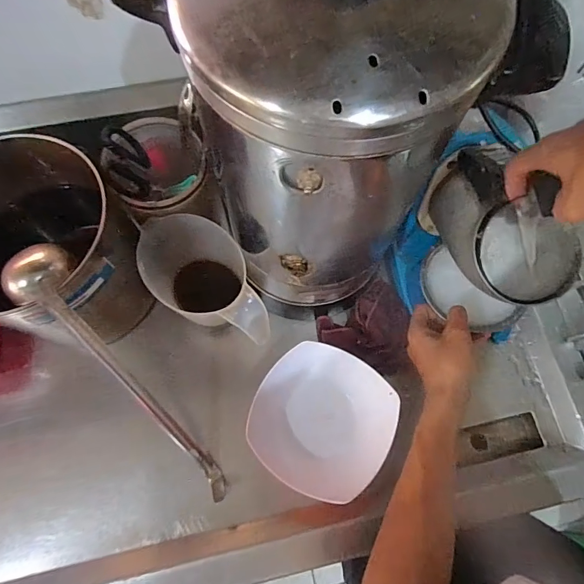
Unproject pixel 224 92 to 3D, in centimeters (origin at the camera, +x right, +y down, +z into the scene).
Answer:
(-3.9, -11.5, 23.3)

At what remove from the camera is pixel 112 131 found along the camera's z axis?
0.48m

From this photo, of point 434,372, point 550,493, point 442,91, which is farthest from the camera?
point 550,493

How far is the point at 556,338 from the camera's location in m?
0.58

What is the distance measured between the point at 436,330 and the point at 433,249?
12.0 centimetres

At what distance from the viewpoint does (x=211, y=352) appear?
586 millimetres

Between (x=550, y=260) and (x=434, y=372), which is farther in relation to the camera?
(x=434, y=372)

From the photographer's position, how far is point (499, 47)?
0.791 feet

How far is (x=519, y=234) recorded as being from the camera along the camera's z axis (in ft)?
1.36

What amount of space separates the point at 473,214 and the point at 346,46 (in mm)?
271

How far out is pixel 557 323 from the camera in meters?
0.59

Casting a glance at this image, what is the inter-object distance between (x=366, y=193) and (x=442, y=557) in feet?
1.15

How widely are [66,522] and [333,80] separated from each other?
0.60 meters

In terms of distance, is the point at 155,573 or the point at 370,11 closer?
the point at 370,11

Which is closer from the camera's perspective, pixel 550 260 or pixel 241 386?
pixel 550 260

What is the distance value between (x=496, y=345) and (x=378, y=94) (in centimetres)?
47.7

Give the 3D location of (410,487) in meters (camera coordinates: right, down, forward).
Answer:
(0.120, 0.198, 0.409)

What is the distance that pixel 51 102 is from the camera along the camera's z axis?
0.53 meters

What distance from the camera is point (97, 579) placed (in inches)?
19.06

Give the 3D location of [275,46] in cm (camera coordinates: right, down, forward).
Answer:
(-0.9, -13.6, 22.3)

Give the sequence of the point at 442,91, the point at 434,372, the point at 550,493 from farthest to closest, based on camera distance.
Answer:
the point at 550,493 > the point at 434,372 > the point at 442,91

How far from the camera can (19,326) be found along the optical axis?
45.5 cm

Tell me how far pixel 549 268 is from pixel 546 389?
0.23 m
